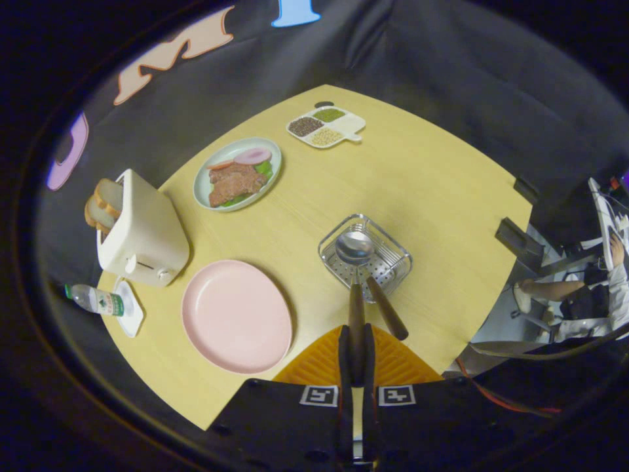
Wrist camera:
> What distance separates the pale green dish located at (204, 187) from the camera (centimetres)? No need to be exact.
about 43 centimetres
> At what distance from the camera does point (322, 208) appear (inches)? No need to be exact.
about 15 inches
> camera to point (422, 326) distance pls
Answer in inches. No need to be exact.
about 11 inches
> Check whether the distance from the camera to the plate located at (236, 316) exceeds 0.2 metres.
yes
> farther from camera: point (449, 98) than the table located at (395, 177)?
yes
